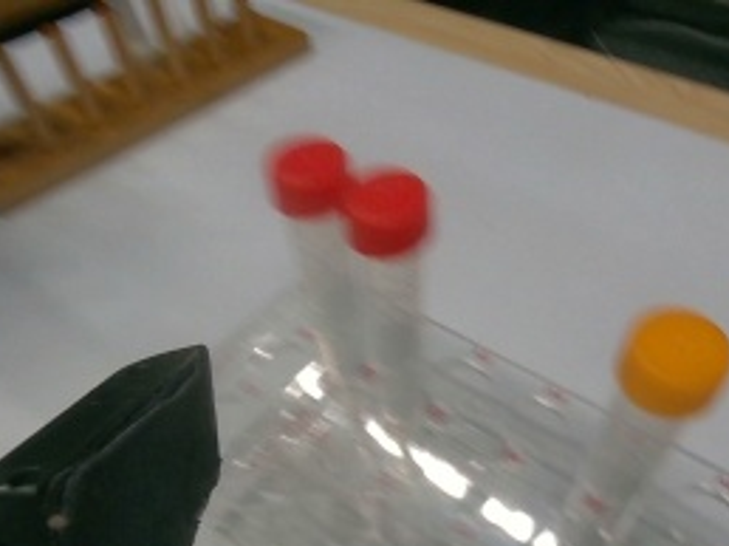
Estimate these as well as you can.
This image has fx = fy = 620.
The cap at (x=676, y=360) width? Answer in a sentence.
Answer:
My estimate is 0.02 m.
What depth would a depth sensor at the camera report for the cap at (x=676, y=360)? Answer in a sentence.
Answer:
It's 0.12 m away.
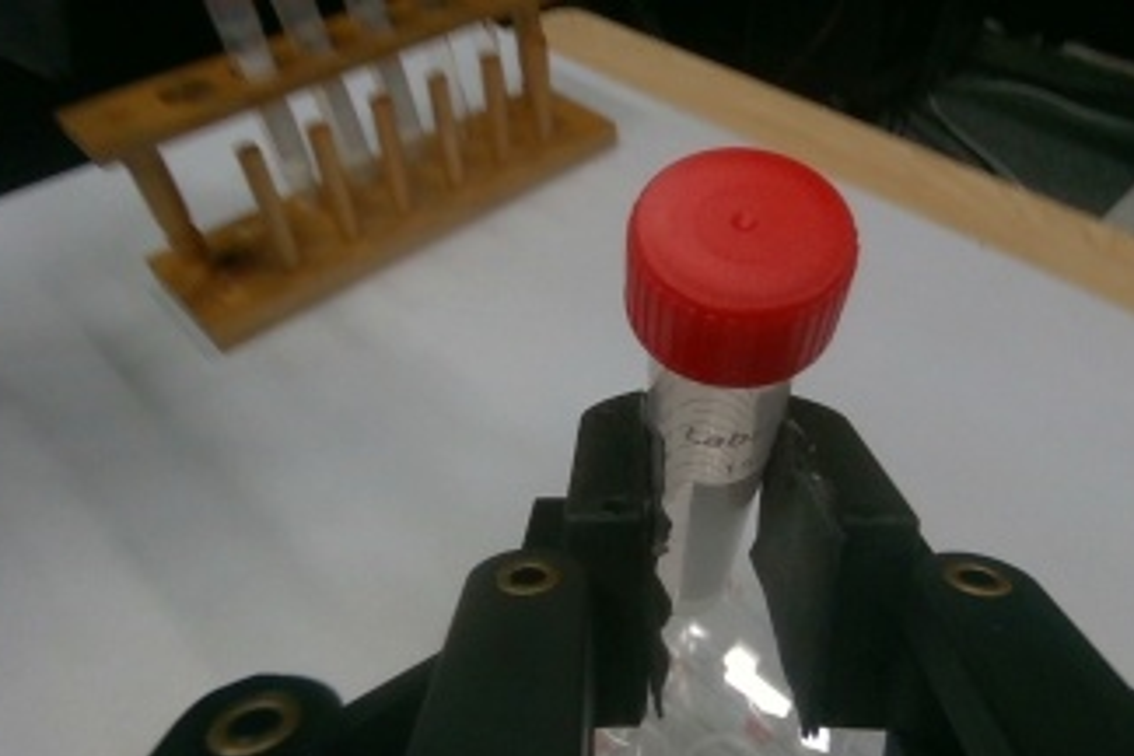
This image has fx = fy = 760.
What depth would a depth sensor at the camera report for the wooden rack? Answer in a sentence.
Answer:
It's 0.34 m away.
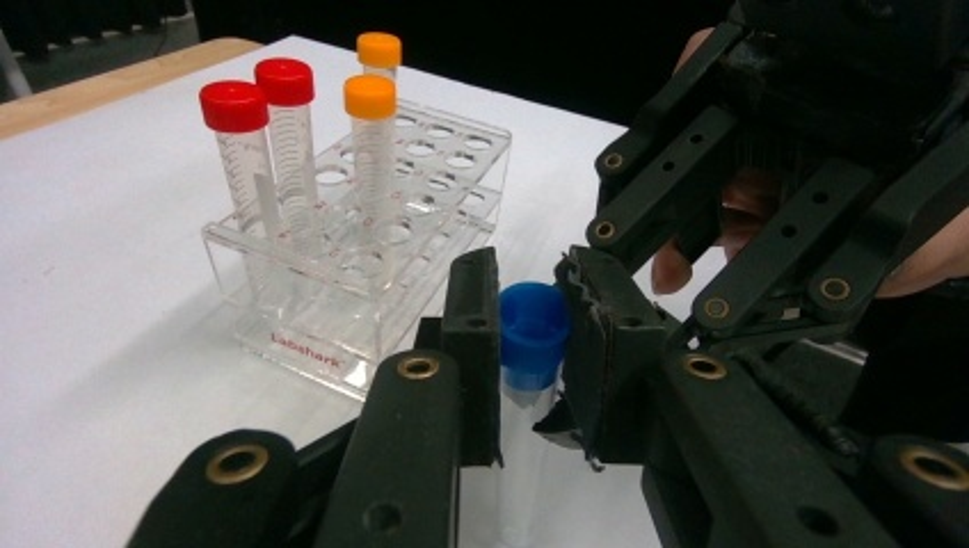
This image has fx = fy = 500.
What depth would a depth sensor at the camera report for the blue cap at (x=533, y=300)? Answer in a sentence.
Answer:
It's 0.10 m away.
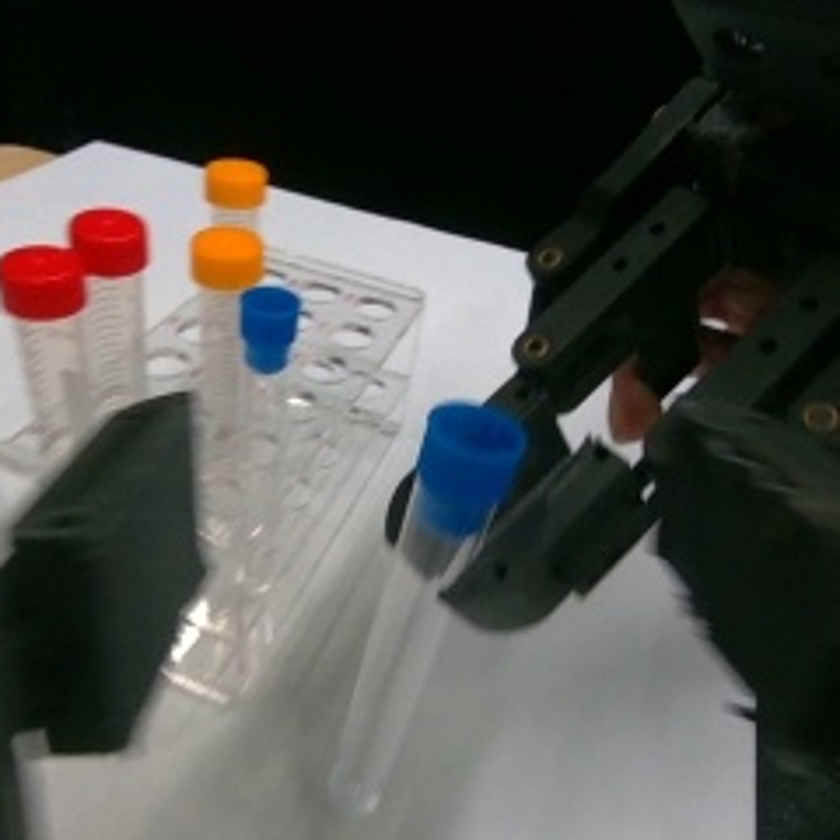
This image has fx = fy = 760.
What depth would a depth sensor at the camera report for the blue-capped tube at (x=477, y=435)? Answer in a sentence.
Answer:
It's 0.13 m away.
